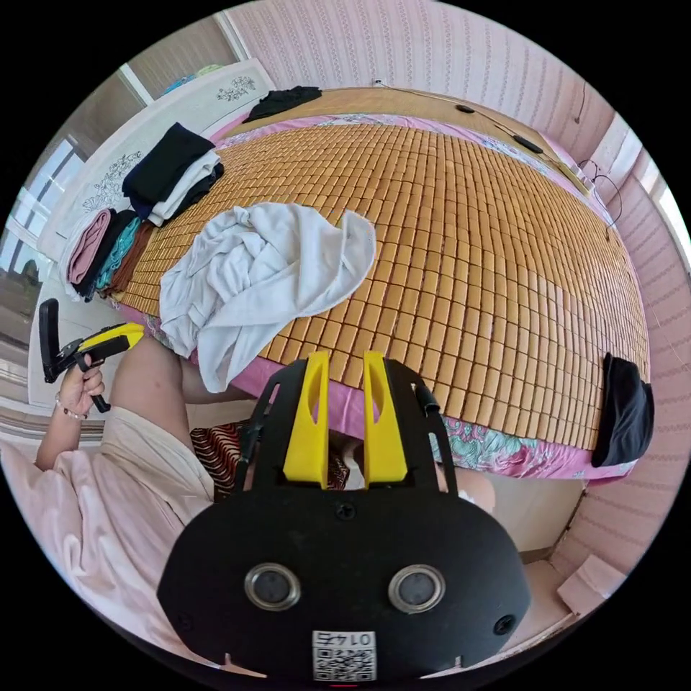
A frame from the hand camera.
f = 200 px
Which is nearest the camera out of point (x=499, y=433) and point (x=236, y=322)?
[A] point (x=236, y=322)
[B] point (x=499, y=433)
[B] point (x=499, y=433)
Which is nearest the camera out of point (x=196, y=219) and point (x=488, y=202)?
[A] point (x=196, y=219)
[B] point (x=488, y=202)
[B] point (x=488, y=202)
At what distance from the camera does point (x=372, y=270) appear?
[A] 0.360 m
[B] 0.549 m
[A] 0.360 m
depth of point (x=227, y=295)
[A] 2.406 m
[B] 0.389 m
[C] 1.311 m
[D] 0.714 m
[B] 0.389 m
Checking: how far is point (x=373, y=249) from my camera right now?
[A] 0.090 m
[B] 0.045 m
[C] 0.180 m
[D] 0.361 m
[D] 0.361 m
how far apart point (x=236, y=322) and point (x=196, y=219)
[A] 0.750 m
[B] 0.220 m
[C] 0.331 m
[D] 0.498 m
[D] 0.498 m
